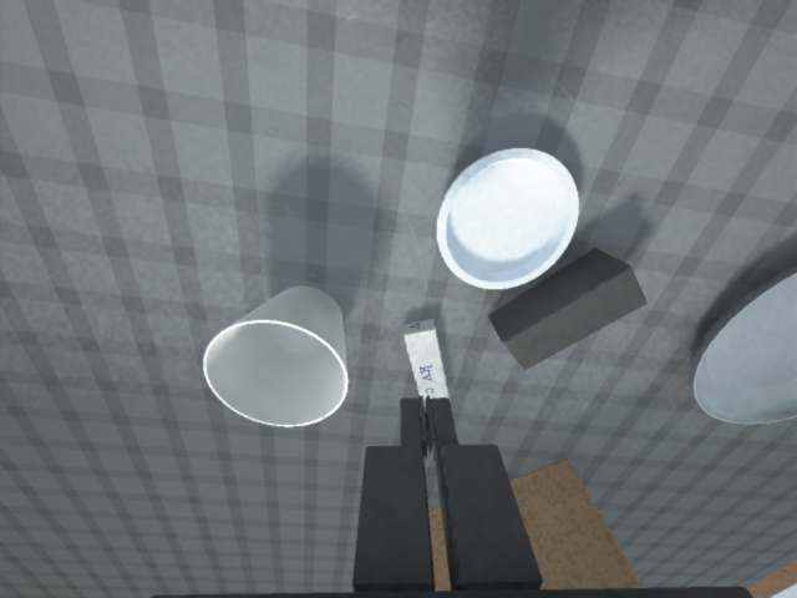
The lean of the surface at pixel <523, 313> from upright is 0 degrees.
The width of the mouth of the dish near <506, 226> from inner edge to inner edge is 64mm.
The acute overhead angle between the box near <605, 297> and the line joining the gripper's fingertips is 38 degrees.
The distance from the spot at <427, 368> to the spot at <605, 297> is 110mm.
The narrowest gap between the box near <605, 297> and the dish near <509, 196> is 13mm.
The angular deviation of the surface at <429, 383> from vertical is 90 degrees.
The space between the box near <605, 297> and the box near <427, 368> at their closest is 35mm.
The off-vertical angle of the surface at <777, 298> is 90 degrees.
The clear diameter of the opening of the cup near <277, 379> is 65mm.
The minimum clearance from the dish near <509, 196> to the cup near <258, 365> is 68mm.
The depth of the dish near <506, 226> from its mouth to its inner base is 9mm.
